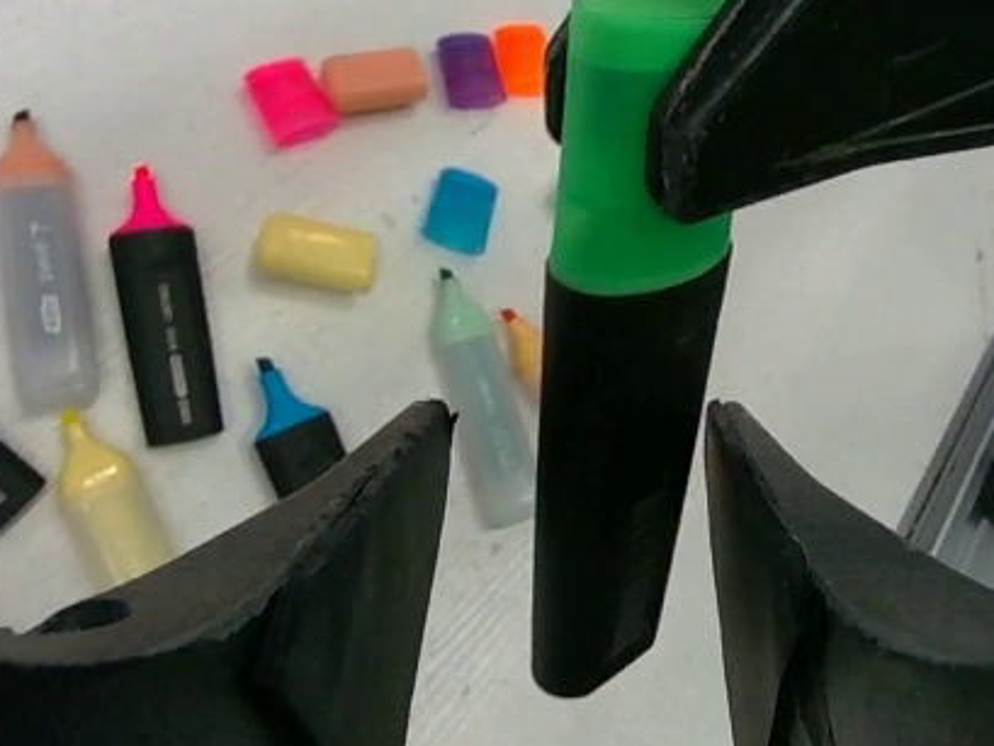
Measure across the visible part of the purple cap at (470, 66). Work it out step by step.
True span ≈ 3.3 cm
Edge pixels: (463, 34), (479, 107)
Span in the image = sqrt((479 - 463)^2 + (107 - 34)^2) = 75 px
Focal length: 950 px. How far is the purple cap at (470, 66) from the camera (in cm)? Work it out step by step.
Depth = focal length * true span / span in the image = 950 * 3.3 / 75 = 41.8 cm
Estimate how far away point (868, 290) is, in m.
0.501
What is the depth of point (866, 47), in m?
0.106
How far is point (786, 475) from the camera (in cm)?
10.9
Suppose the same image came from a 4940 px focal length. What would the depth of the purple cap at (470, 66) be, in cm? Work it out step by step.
Depth = focal length * true span / span in the image = 4940 * 3.3 / 75 = 217.4 cm
